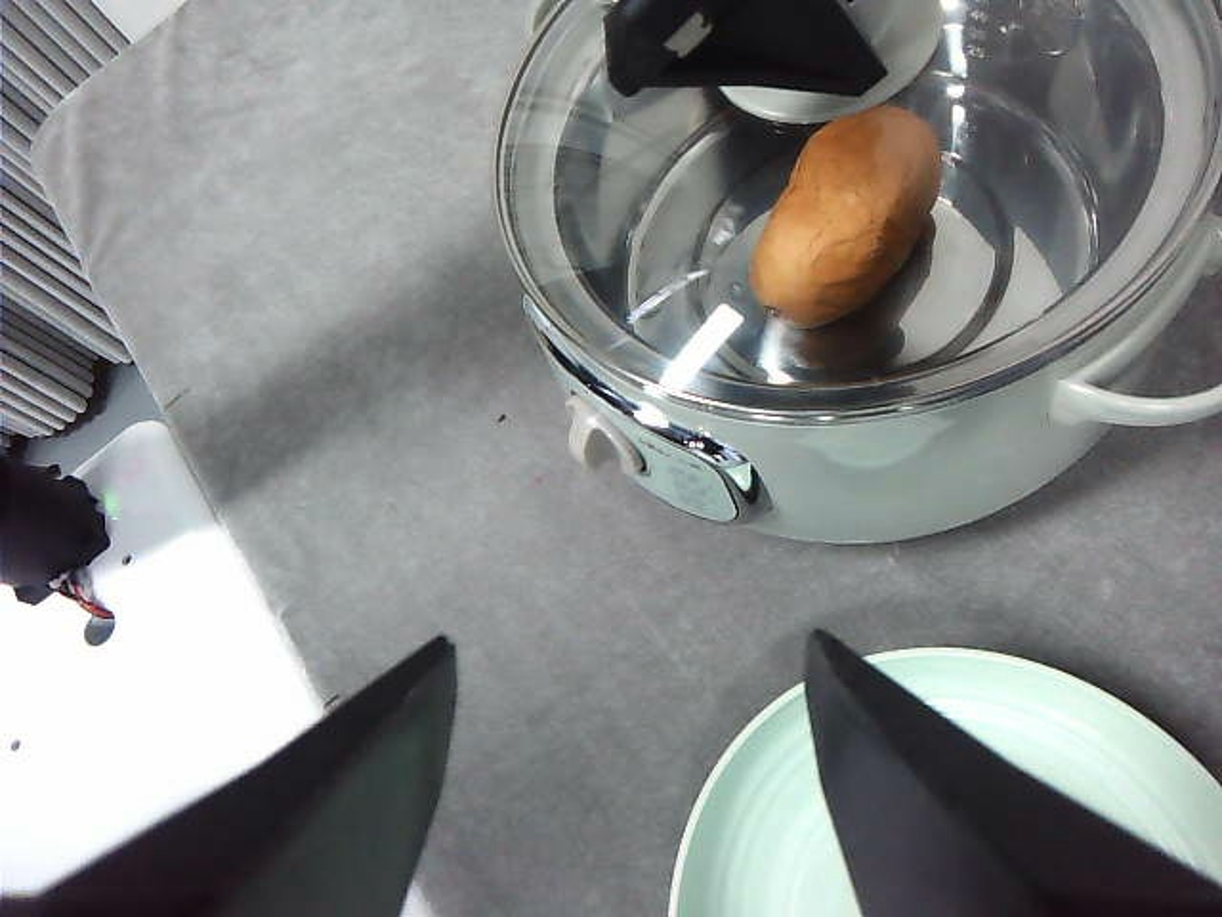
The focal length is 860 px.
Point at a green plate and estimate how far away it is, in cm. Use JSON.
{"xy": [757, 851], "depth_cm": 33.0}
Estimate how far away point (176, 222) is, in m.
0.572
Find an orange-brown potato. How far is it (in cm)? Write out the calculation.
Pixel: (846, 224)
Edges: (796, 323), (903, 109)
Size in the image = √((903 − 796)² + (323 − 109)²) = 239 px
Physical size ≈ 8.8 cm
Distance = focal length × physical size / size in the image = 860 × 8.8 / 239 = 31.7 cm
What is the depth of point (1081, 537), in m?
0.349
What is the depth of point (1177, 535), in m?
0.340
